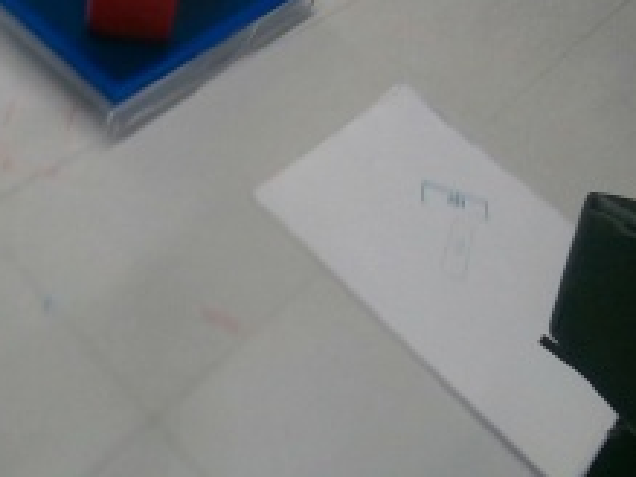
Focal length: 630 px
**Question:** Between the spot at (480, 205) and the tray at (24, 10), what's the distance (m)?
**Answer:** About 0.201 m.

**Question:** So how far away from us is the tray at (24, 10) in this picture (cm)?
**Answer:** About 23.1 cm.

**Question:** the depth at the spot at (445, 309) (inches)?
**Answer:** About 9.6 in.

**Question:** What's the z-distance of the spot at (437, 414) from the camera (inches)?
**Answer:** About 8.6 in.

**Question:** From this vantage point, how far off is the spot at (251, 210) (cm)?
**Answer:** About 23.7 cm.

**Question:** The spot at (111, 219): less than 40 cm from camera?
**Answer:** Yes.

